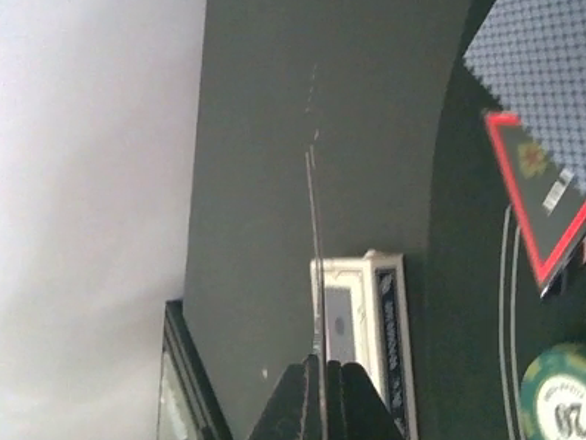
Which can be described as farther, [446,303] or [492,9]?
[446,303]

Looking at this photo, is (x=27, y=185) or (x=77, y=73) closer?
(x=77, y=73)

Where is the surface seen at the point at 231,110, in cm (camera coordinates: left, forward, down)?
(5.4, 50.2, -9.6)

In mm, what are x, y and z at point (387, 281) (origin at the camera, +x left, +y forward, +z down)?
(-44, 270, 28)

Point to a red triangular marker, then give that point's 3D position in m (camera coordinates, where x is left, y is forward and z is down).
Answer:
(543, 203), at (-0.080, 0.180, -0.005)

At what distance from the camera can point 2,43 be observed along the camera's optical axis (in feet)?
1.852

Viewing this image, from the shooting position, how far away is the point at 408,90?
264 millimetres

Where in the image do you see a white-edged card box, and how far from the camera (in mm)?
(366,335), 272 mm

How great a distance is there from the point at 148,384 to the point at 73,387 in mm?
101

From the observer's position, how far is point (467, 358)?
235mm

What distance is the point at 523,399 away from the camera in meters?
0.188

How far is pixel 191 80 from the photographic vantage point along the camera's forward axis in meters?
0.648

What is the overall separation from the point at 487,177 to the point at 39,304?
25.35 inches

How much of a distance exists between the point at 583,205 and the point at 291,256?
9.73 inches

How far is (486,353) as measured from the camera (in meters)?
0.224

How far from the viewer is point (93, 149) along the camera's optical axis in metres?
0.649

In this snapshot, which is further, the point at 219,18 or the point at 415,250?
the point at 219,18

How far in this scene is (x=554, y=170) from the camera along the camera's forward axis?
0.576 ft

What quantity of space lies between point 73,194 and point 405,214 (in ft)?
1.635
